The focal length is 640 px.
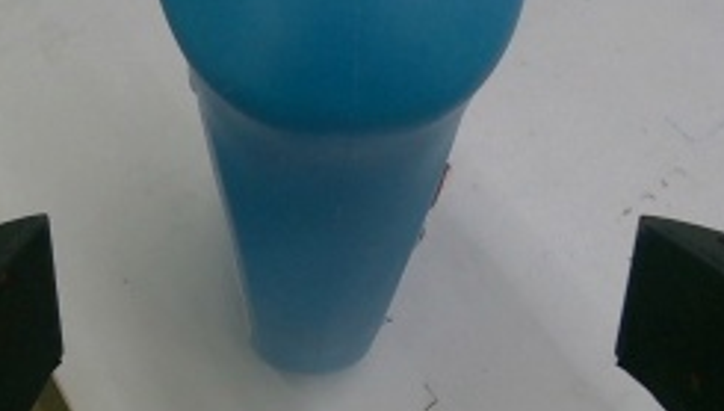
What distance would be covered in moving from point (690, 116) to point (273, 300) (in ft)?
0.694

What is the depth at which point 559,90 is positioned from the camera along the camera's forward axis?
28.1 cm

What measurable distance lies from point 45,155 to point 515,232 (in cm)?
18.5

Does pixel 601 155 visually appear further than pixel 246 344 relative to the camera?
Yes

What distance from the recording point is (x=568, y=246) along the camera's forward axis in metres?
0.251

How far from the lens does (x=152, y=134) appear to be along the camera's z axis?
9.87 inches

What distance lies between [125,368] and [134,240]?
1.86 inches

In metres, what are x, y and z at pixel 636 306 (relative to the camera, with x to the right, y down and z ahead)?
(0.040, 0.015, 0.101)

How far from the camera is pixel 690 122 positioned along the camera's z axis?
281mm

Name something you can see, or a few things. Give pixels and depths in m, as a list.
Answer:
- bottle (335, 75): 0.078 m

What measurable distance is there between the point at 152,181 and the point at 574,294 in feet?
0.534

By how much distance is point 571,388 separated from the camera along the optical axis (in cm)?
22.8

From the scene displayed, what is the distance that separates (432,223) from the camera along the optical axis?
24.8cm

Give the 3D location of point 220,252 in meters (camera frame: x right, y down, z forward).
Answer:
(-0.053, 0.018, 0.234)

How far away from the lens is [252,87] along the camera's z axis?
0.079 metres

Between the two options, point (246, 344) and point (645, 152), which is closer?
point (246, 344)

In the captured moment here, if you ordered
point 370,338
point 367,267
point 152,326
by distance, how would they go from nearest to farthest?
1. point 367,267
2. point 370,338
3. point 152,326

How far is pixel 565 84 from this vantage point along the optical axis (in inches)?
11.11
